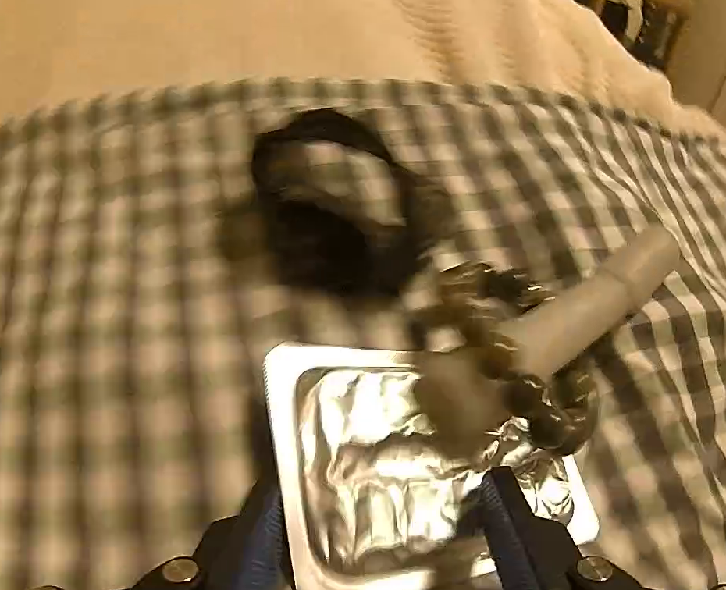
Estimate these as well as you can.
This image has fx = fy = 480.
**Question:** what depth is the grey cylinder located at (589, 307) at
Answer in centimeters. Round it. Number only.
**Answer:** 14

**Question:** How far back from the lens is the checked cloth located at (51, 385) in centimeters? Round it. Number only.
**Answer:** 13

**Question:** How much distance lies between the foil blister pack located at (393, 470) and the checked cloth located at (51, 385), point to point in centimeters? Round it. Number only.
**Answer:** 11

**Question:** How far away from the viewer does pixel (57, 321) sit in centimeters? Round it. Number only.
**Answer:** 14

**Question:** Depth estimate for the foil blister pack located at (393, 470), please. Answer in centimeters. Round it. Number only.
**Answer:** 11

**Question:** Estimate the distance from the camera to pixel (661, 373). Answer in centimeters. Round it. Number only.
**Answer:** 15

